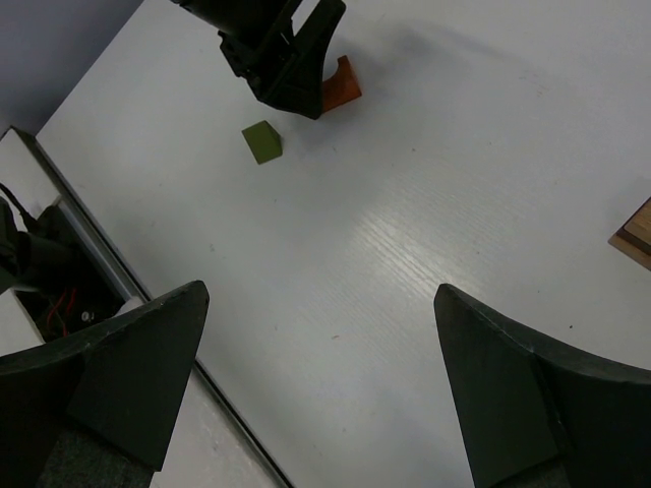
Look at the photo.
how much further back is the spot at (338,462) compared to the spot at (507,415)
224 mm.
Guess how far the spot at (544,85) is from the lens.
333 mm.
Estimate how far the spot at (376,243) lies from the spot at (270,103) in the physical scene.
151 mm.
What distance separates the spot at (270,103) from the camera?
339 mm.
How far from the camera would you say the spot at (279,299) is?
368 mm.
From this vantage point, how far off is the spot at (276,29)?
303 mm.
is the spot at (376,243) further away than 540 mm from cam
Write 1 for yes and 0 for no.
0
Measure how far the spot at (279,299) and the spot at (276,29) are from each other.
225 mm.
